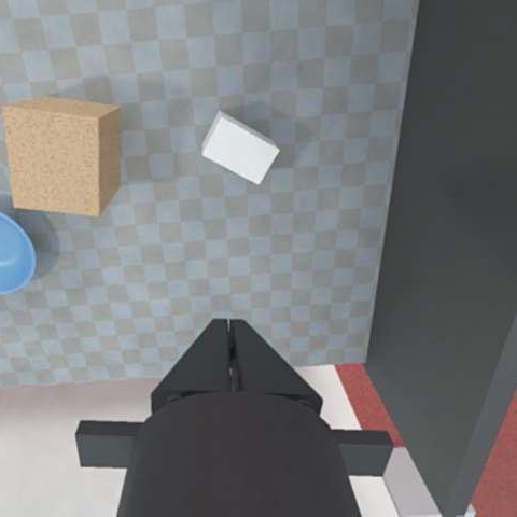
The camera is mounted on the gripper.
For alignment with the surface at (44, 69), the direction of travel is left.
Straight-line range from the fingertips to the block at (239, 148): 7.8 inches.
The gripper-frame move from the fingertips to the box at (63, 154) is 4.7 inches to the left, 1.8 inches up and 5.9 inches forward.
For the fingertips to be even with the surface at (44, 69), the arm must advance 9.3 inches.
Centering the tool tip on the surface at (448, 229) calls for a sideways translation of 7.0 inches to the right.
